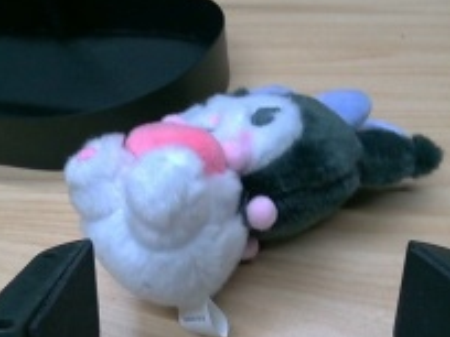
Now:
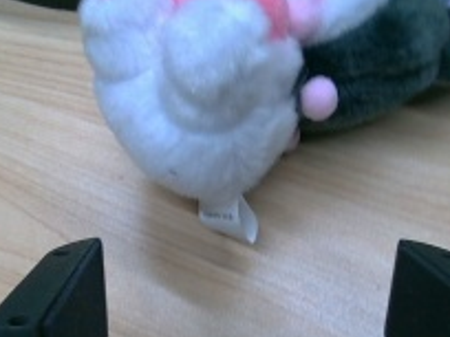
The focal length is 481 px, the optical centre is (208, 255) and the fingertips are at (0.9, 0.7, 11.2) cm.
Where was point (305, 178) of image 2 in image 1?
[270, 279]
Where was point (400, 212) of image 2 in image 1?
[355, 297]
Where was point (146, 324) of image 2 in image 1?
out of view
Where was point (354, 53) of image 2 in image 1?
[282, 175]
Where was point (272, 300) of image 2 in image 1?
out of view
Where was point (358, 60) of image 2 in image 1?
[286, 180]
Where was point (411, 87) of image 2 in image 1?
[337, 194]
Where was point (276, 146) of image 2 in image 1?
[232, 254]
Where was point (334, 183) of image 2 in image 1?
[295, 280]
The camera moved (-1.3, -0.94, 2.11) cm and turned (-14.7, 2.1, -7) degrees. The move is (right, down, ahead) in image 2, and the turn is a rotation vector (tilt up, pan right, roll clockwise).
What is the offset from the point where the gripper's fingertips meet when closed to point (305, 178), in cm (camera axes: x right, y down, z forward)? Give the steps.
In image 1: (270, 279)
Lens distortion: small
Without the rotation = (270, 279) rotated by (14.7, -2.1, 7) degrees = (257, 161)
Shift in x = 257 - 305 = -48 px
Pixels from centre = 257 - 208 = 49 px
Depth = (focal length * move right - pixels from centre * move ahead) / shift = (481 * (-1.3) - 49 * 2.11) / (-48) = (-625.3 - 103.39) / (-48) = -728.69 / (-48) = 15.2 cm
Right of the camera = (x - centre x) * depth / focal length = (305 - 208) * 15.2 / 481 = 3.1 cm
Down from the camera = (y - centre y) * depth / focal length = (178 - 255) * 15.2 / 481 = -2.4 cm
From the fingertips = (right, down, depth) - fingertips = (3.1, -2.4, 15.2) - (0.9, 0.7, 11.2) = (2.2, -3.1, 4.0) cm
Between the fingers? no
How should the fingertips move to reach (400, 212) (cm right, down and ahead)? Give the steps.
In image 1: (355, 297)
Lens distortion: small
Without the rotation = (355, 297) rotated by (14.7, -2.1, 7) degrees = (338, 190)
Shift in x = 338 - 400 = -62 px
Pixels from centre = 338 - 208 = 130 px
Depth = (focal length * move right - pixels from centre * move ahead) / shift = (481 * (-1.3) - 130 * 2.11) / (-62) = (-625.3 - 274.3) / (-62) = -899.6 / (-62) = 14.5 cm
Right of the camera = (x - centre x) * depth / focal length = (400 - 208) * 14.5 / 481 = 5.8 cm
Down from the camera = (y - centre y) * depth / focal length = (212 - 255) * 14.5 / 481 = -1.3 cm
From the fingertips = (right, down, depth) - fingertips = (5.8, -1.3, 14.5) - (0.9, 0.7, 11.2) = (4.9, -2.0, 3.3) cm
Between the fingers? no
